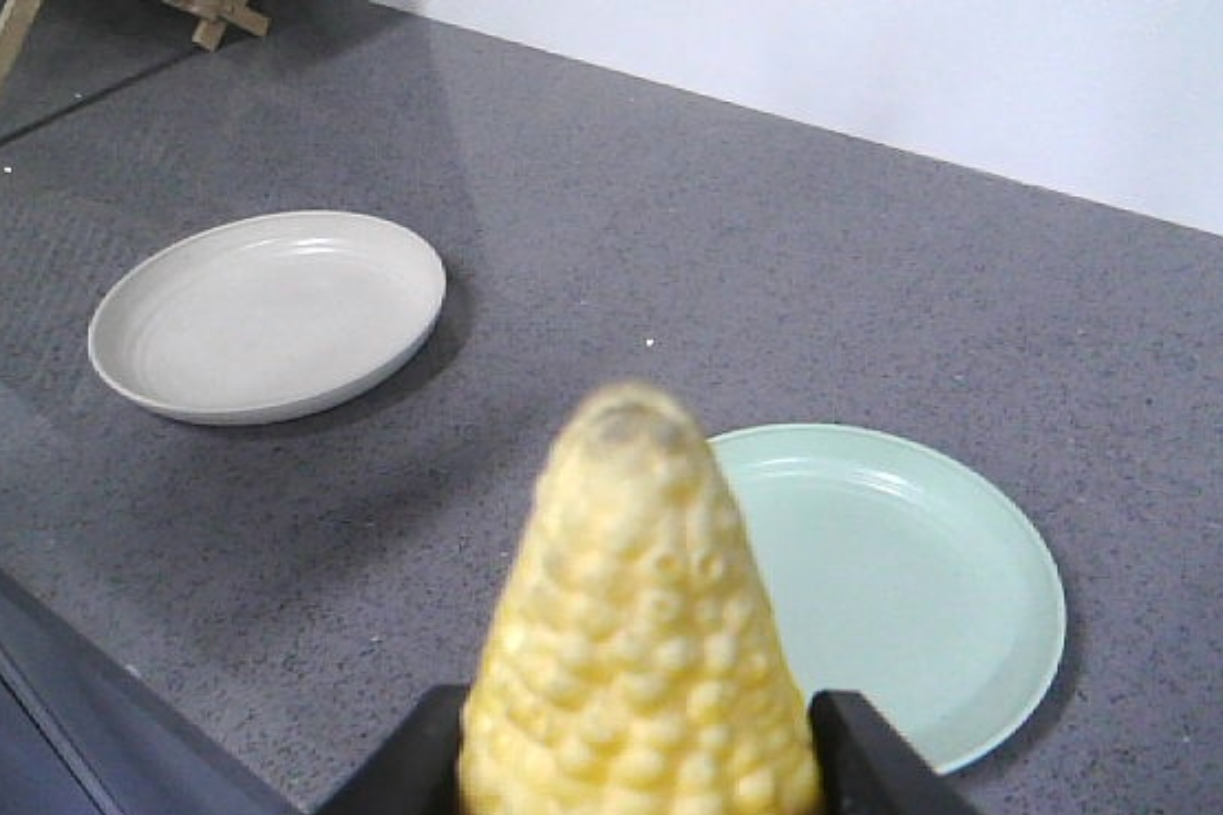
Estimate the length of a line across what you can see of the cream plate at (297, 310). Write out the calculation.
Actual size ≈ 20.1 cm
Edge pixels: (93, 362), (444, 274)
Size in the image = √((444 − 93)² + (362 − 274)²) = 362 px
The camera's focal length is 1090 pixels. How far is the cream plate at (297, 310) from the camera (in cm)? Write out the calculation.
Distance from the camera = focal length × actual size ÷ size in the image = 1090 × 20.1 ÷ 362 = 60.5 cm
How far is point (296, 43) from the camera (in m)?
0.970
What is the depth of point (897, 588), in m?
0.482
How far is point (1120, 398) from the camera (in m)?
0.577
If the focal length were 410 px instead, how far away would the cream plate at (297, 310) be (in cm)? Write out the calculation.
Distance from the camera = focal length × actual size ÷ size in the image = 410 × 20.1 ÷ 362 = 22.8 cm
